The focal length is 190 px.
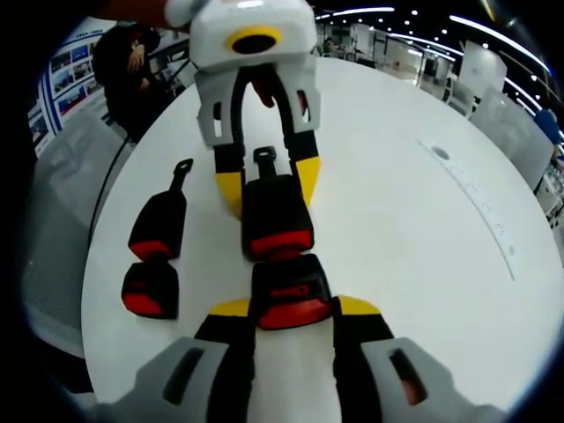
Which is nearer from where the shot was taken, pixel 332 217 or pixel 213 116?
pixel 213 116

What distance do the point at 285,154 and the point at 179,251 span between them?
16.6 cm

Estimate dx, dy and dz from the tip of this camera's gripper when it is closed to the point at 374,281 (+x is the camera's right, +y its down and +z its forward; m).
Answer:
(0.063, -0.010, 0.004)

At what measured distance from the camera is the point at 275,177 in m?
0.166

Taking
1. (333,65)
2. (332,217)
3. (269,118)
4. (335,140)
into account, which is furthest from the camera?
(333,65)

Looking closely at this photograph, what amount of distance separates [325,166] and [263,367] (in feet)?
0.686

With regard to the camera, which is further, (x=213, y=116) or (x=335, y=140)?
(x=335, y=140)

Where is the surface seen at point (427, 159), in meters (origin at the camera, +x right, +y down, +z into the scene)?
(0.219, -0.089, 0.224)

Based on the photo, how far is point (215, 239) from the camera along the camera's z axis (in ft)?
0.520

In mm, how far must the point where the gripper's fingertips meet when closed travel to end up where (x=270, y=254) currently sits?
39

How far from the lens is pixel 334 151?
0.755 feet

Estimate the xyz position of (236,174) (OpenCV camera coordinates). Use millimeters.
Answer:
(-41, -33, 138)

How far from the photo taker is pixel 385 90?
474 mm

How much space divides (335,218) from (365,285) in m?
0.066

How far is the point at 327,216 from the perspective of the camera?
0.553 ft

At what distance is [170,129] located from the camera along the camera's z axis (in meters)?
0.326

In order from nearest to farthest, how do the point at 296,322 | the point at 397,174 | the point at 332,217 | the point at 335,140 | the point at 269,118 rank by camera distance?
the point at 296,322 → the point at 332,217 → the point at 397,174 → the point at 335,140 → the point at 269,118

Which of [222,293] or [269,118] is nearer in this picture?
[222,293]

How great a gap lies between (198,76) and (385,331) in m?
0.188

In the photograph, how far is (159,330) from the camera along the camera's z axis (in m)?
0.106

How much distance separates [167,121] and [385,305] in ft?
1.877

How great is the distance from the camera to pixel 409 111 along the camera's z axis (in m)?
0.356

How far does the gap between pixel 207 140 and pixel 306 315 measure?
5.47 inches

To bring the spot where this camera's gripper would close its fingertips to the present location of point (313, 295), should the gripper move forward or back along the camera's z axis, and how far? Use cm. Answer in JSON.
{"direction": "back", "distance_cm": 2.4}

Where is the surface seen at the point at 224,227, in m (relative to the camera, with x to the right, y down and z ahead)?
(-0.060, 0.011, 0.165)

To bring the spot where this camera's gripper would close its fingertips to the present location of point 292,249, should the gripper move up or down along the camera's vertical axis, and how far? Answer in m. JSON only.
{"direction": "up", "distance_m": 0.038}

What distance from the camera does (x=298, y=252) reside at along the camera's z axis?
0.128 metres
